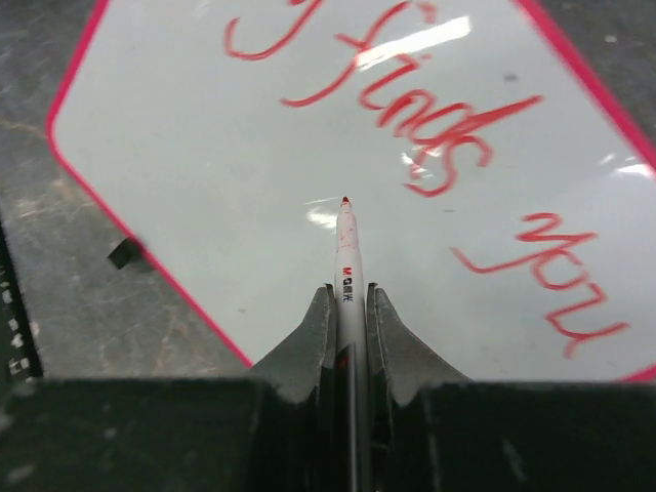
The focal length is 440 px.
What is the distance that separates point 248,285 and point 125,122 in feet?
0.423

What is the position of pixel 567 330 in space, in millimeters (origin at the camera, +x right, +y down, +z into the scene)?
(126, 45, 224)

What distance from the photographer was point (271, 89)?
9.49 inches

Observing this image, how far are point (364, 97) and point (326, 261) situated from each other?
0.321 ft

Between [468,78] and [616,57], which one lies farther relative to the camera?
[616,57]

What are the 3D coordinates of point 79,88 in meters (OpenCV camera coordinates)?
(-0.158, -0.100, 0.293)

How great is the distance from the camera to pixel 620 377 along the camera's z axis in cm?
22.1

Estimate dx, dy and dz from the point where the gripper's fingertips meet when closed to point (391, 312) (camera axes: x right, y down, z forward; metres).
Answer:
(0.007, 0.000, -0.035)

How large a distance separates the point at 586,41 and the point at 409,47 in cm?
30.9

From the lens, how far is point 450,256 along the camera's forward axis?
0.769 feet

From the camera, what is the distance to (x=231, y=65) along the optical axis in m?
0.245

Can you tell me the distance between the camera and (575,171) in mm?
195

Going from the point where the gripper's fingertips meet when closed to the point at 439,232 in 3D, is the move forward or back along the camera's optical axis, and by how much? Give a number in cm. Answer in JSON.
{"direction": "forward", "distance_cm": 8.3}

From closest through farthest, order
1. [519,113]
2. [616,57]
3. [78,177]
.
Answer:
1. [519,113]
2. [78,177]
3. [616,57]

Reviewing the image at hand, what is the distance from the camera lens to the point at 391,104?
0.218 meters

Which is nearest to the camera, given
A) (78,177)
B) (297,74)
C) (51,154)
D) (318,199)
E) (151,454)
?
(151,454)

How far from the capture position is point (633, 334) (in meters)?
0.211

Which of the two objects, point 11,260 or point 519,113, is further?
point 11,260

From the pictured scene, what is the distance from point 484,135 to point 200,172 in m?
0.170

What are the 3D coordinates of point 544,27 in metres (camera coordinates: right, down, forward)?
(0.092, -0.093, 0.180)

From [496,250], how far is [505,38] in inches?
3.95

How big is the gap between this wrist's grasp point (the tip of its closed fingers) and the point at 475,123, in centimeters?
11.1

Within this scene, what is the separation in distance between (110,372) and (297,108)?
248mm

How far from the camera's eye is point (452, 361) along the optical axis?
25.9 centimetres

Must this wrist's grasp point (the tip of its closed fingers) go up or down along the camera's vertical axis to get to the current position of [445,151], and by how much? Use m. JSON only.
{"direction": "up", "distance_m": 0.064}

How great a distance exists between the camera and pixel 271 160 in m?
0.257

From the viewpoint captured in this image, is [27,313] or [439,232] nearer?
[439,232]
